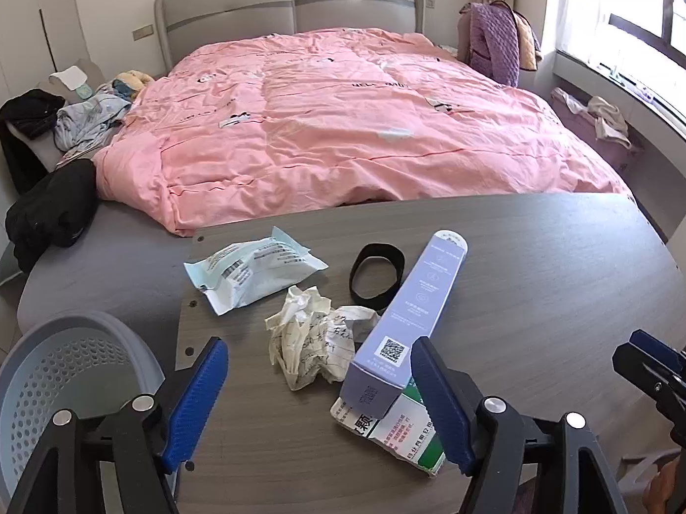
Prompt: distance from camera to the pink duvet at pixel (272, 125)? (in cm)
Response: 65.8

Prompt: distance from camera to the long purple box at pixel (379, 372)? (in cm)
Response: 14.2

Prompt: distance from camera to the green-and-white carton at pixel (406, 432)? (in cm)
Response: 16.5

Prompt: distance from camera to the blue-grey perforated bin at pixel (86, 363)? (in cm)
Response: 27.8

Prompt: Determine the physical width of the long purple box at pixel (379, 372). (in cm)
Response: 3.0

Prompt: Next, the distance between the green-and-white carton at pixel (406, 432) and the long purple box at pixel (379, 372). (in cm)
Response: 6.0

